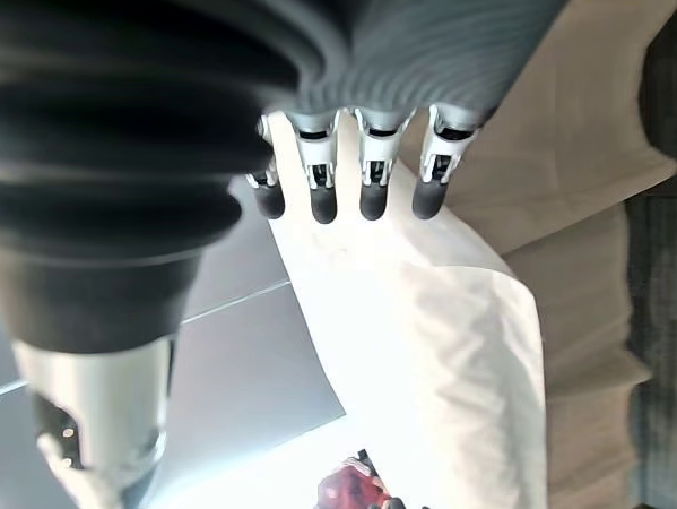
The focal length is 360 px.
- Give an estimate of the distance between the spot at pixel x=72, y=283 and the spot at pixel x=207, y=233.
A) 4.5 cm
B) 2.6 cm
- B
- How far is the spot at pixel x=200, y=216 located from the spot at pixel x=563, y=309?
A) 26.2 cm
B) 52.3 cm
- B
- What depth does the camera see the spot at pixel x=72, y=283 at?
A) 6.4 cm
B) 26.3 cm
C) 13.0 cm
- A
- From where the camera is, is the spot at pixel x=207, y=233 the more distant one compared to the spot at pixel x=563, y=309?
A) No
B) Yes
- A
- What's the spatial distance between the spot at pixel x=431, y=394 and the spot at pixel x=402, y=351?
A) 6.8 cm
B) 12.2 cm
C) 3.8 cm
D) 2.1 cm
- A
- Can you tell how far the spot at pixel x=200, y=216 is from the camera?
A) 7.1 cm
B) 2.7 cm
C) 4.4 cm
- A
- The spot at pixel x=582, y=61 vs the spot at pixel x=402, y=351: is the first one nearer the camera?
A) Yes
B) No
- A
